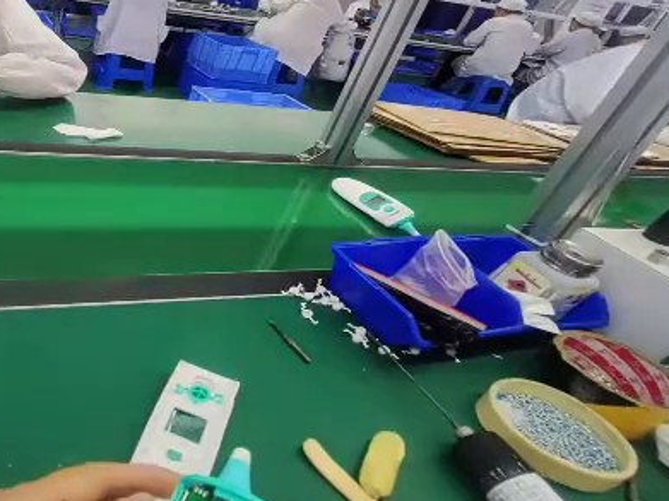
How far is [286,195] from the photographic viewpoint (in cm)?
89.6

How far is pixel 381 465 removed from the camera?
38.7 cm

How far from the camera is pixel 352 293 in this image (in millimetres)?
528

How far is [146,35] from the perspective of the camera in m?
2.87

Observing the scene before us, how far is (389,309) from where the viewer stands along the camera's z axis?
47.4 cm

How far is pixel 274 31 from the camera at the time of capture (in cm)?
343.9

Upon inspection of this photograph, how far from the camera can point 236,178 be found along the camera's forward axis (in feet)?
2.65

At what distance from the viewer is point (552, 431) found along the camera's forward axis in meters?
0.49
